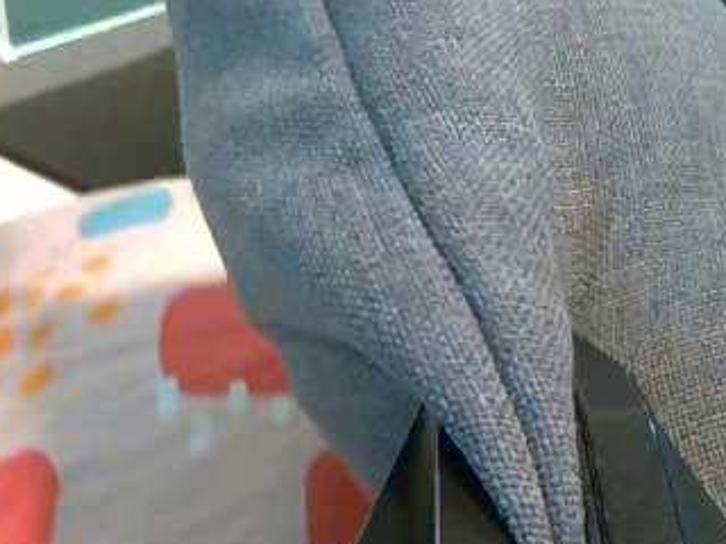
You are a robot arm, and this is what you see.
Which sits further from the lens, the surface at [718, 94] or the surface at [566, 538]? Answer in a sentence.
Seen from the camera, of the surface at [566, 538] and the surface at [718, 94] the further one is the surface at [718, 94].
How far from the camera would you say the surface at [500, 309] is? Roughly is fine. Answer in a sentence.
The surface at [500, 309] lies at roughly 9 centimetres from the camera.
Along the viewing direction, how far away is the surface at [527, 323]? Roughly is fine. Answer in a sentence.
The range from the camera to the surface at [527, 323] is 9 centimetres.
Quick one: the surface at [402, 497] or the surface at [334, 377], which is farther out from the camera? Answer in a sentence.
In terms of distance to the camera, between the surface at [334, 377] and the surface at [402, 497] the larger belongs to the surface at [334, 377].
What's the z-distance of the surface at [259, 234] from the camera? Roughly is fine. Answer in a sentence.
The distance between the camera and the surface at [259, 234] comes out to 12 centimetres.
